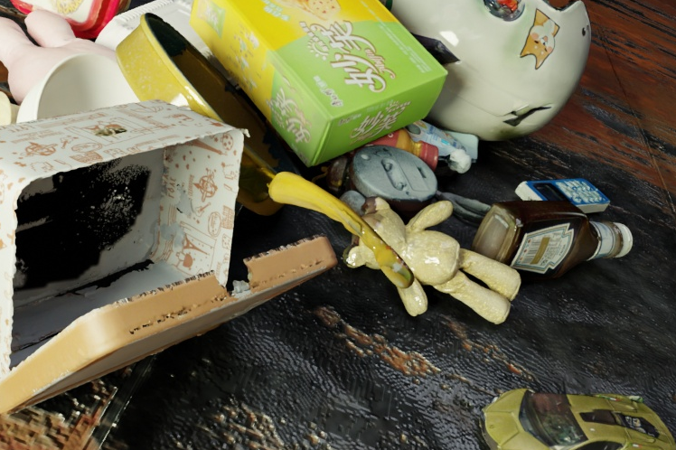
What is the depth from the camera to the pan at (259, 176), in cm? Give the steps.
Edge pixels: (140, 17), (407, 287)
True size across the view ≈ 29.1 cm
Size in pixels = sqrt((407 - 140)^2 + (287 - 17)^2) = 380 px
Focal length ≈ 830 px
Distance = focal length * true size / size in pixels = 830 * 29.1 / 380 = 63.6 cm
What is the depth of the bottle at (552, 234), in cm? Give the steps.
Edge pixels: (493, 204), (623, 256)
True size across the view ≈ 13.5 cm
Size in pixels = sqrt((623 - 493)^2 + (256 - 204)^2) = 140 px
Distance = focal length * true size / size in pixels = 830 * 13.5 / 140 = 80.0 cm
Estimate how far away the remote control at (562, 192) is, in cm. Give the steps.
Edge pixels: (518, 184), (609, 204)
True size across the view ≈ 10.7 cm
Size in pixels = sqrt((609 - 518)^2 + (204 - 184)^2) = 93 px
Distance = focal length * true size / size in pixels = 830 * 10.7 / 93 = 95.5 cm
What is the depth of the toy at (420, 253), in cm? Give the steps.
Edge pixels: (366, 206), (507, 315)
True size across the view ≈ 15.3 cm
Size in pixels = sqrt((507 - 366)^2 + (315 - 206)^2) = 178 px
Distance = focal length * true size / size in pixels = 830 * 15.3 / 178 = 71.3 cm
